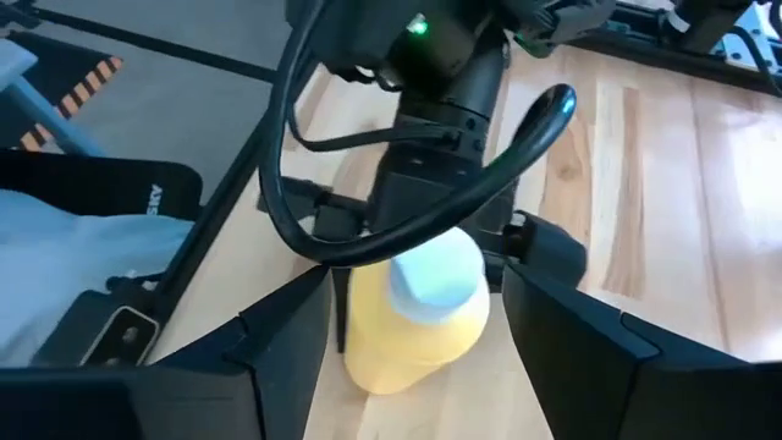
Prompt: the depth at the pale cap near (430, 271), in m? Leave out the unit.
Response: 0.120

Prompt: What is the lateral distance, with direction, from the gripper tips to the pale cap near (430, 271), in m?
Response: right 0.002

